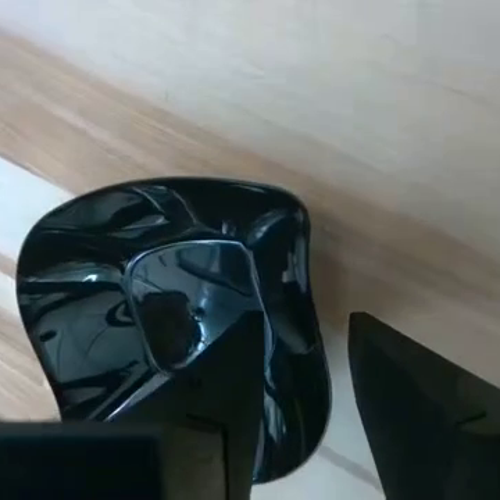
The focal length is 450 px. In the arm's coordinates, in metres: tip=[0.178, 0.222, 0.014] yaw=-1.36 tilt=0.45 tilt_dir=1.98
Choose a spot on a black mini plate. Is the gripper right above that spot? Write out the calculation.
Black mini plate: pixel (168, 320)
Where the gripper would land: (307, 331)
Error right in the picture: about -0.033 m
Error up in the picture: about 0.001 m
Picture right, in the arm's axes = (cos(yaw), sin(yaw)) = (cos(-1.36), sin(-1.36)) = (0.209, -0.978)
Picture up, in the arm's axes = (-sin(yaw), cos(yaw)) = (0.978, 0.209)
Move = error right * picture right + error up * picture up = -0.033 * (0.209, -0.978) + 0.001 * (0.978, 0.209) = (-0.006, 0.032) m
Goal = tip + move = (0.178, 0.222) + (-0.006, 0.032) = (0.172, 0.254) m
Length of the move = sqrt((-0.006)^2 + 0.032^2) = 0.033 m
Lined up (within 0.02 m)? 0.033 >= 0.02, so no
